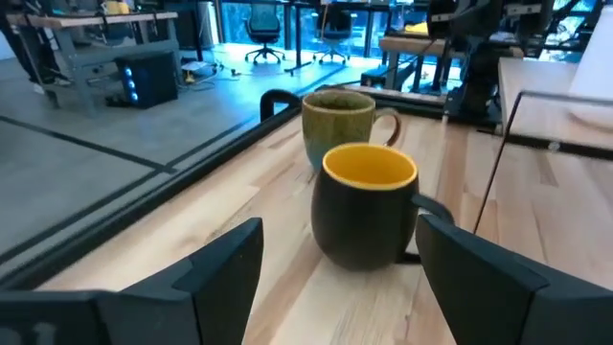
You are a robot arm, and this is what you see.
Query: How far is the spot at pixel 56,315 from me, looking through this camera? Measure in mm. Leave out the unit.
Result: 36
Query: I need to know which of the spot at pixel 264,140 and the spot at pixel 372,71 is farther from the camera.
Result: spot at pixel 372,71
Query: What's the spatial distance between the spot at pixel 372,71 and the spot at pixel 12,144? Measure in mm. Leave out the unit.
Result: 2994
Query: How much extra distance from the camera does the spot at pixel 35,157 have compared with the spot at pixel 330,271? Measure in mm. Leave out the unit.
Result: 1995
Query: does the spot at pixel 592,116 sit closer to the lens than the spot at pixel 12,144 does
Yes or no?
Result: yes
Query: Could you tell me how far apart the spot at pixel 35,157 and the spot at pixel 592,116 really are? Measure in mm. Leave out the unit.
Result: 3092
